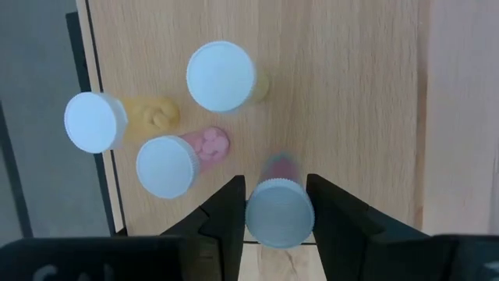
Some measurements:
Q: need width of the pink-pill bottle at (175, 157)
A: Just about 2.2cm.
